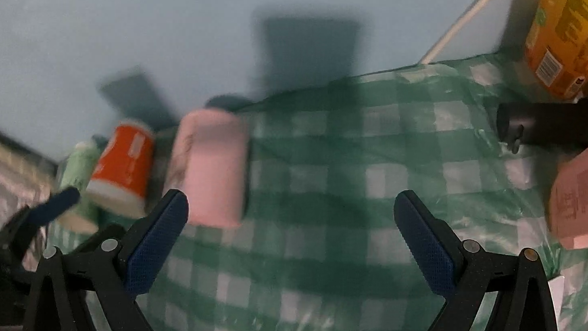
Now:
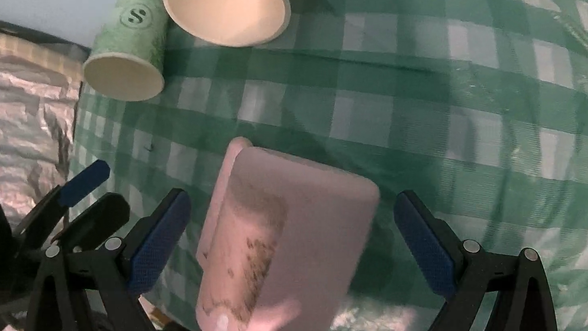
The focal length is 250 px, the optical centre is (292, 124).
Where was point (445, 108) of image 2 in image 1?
[216, 272]
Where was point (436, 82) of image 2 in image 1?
[212, 257]
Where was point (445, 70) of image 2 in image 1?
[218, 250]
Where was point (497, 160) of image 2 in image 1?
[246, 304]
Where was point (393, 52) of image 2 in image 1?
[193, 236]
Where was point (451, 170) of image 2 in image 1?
[220, 305]
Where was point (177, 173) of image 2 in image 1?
hidden
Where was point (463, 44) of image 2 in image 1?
[230, 233]
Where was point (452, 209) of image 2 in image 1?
[223, 325]
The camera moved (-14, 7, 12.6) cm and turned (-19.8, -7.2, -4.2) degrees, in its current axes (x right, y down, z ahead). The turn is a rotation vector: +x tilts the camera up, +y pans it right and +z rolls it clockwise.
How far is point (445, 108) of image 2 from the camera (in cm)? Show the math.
In image 1: (216, 272)
Lens distortion: too large to triangulate
Estimated depth ≈ 12.2 cm
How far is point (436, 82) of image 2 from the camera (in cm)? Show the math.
In image 1: (212, 257)
Lens distortion: too large to triangulate
Estimated depth ≈ 12.7 cm
